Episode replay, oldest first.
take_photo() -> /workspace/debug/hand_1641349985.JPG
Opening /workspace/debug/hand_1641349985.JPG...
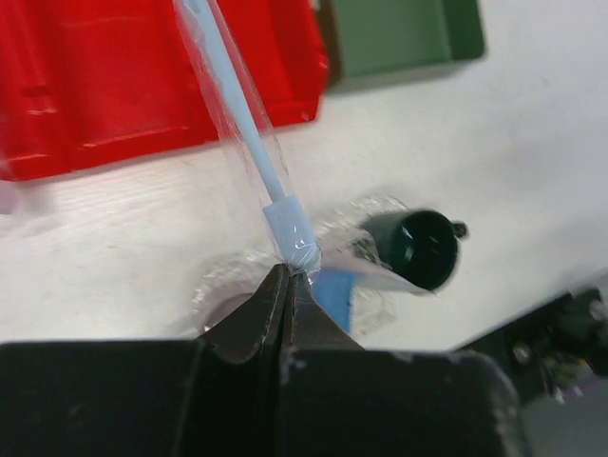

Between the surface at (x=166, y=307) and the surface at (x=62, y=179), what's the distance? ~16.0 centimeters
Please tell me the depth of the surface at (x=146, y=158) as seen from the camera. ~37.6 centimeters
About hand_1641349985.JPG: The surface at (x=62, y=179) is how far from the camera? ~35.3 centimeters
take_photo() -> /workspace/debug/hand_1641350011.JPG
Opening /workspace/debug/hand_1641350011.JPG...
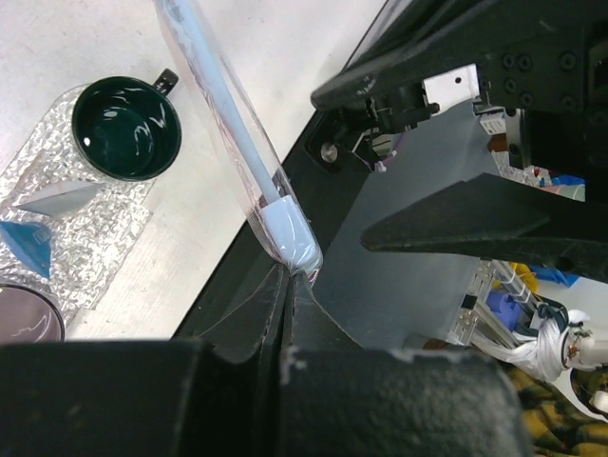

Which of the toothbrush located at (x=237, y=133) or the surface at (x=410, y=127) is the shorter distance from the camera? The toothbrush located at (x=237, y=133)
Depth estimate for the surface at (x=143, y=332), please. ~42.2 centimeters
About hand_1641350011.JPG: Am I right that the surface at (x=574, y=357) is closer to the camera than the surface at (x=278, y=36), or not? No
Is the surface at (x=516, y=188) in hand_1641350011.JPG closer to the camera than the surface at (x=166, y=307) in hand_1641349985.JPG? Yes
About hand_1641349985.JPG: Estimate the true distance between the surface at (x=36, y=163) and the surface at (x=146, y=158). ~9.6 centimeters
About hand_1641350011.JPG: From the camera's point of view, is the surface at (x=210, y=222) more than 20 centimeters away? Yes
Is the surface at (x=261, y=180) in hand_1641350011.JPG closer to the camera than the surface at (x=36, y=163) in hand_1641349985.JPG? Yes
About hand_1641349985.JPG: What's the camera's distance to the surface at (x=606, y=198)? ~59.6 centimeters
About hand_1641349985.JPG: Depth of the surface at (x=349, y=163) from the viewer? ~44.8 centimeters
